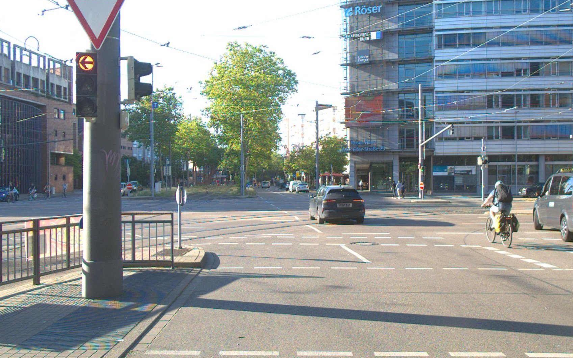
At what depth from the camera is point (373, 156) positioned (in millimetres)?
63689

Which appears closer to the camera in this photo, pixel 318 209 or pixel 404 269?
pixel 404 269

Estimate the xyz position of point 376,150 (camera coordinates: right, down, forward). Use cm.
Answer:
(1035, -311, 6255)

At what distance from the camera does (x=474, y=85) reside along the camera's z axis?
59.5 m

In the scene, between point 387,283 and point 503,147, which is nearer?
point 387,283

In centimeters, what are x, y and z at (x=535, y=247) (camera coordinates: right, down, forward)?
(615, 162, 1337)

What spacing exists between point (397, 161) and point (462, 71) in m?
11.8

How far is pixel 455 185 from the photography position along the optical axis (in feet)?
203

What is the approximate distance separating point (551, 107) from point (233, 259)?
56.7 meters

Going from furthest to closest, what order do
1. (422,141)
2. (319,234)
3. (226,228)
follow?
(422,141) > (226,228) > (319,234)

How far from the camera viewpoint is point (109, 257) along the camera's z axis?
7.35 m

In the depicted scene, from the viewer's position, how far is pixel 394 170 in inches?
2469

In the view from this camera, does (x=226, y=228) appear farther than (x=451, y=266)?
Yes

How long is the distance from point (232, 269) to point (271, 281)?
56.7 inches

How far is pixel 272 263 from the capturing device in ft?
34.9

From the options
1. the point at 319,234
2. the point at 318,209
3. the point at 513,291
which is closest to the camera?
the point at 513,291

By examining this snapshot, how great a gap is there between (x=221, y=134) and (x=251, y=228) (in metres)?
60.3

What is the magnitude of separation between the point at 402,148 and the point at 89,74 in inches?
2225

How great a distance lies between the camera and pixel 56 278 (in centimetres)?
913

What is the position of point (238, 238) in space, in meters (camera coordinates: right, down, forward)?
(-1.35, 1.61, 15.53)

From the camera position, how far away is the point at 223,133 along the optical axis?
240 feet

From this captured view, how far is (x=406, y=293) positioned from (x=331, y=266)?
2682 mm

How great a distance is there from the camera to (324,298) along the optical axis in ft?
24.3
